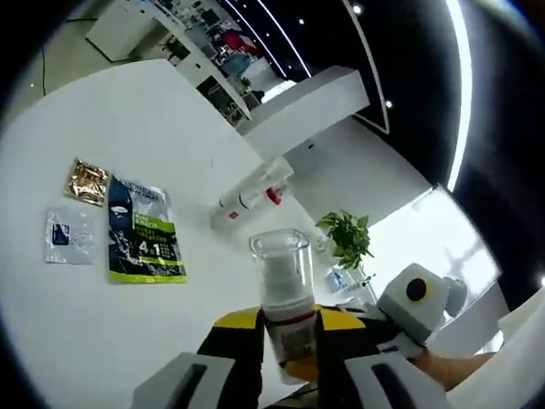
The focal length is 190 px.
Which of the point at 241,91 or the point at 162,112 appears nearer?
the point at 162,112

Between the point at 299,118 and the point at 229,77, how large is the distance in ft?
5.369

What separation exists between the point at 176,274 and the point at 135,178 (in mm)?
159

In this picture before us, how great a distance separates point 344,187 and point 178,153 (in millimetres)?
2921

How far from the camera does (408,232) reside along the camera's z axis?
2.146 metres

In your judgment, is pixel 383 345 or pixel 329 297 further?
pixel 329 297

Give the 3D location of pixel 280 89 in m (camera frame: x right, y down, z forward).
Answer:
(0.159, -3.202, 4.667)

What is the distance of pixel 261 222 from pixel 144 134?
0.433 m

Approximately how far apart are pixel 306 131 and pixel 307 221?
2.026 metres

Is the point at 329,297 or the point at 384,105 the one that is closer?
the point at 329,297

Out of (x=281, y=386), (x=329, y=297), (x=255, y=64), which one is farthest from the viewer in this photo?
(x=255, y=64)

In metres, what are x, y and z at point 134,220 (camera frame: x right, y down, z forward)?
(-0.184, 0.016, 0.209)

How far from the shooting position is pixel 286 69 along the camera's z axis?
4.652m

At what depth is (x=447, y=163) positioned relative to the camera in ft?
6.106

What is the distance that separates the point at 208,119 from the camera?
28.40 inches

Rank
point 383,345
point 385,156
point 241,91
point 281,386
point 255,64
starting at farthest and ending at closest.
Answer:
point 255,64 → point 241,91 → point 385,156 → point 281,386 → point 383,345

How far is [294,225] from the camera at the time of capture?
100.1cm

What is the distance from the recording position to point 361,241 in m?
1.050

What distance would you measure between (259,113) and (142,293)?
318.8cm

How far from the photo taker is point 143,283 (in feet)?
0.567

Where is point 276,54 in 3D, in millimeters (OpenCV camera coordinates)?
(22, -4379, 4362)

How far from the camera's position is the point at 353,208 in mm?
2734

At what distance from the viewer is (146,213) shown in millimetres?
234
